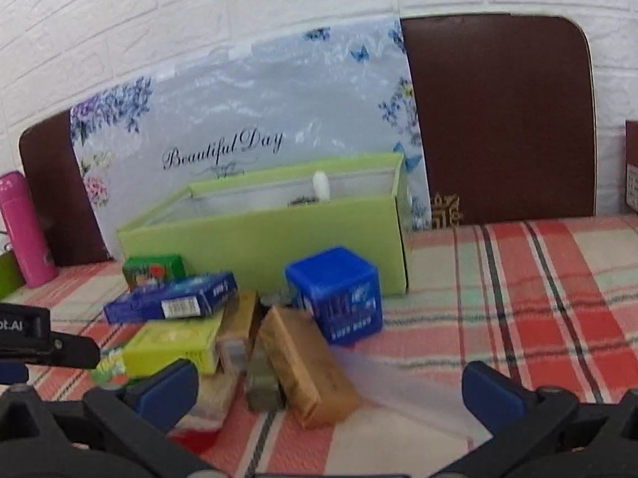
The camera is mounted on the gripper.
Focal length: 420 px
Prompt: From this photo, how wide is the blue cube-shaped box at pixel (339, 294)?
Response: 2.2 inches.

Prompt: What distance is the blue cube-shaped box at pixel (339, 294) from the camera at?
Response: 11.1 inches.

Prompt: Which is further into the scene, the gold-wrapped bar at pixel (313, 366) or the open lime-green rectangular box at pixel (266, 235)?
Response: The open lime-green rectangular box.

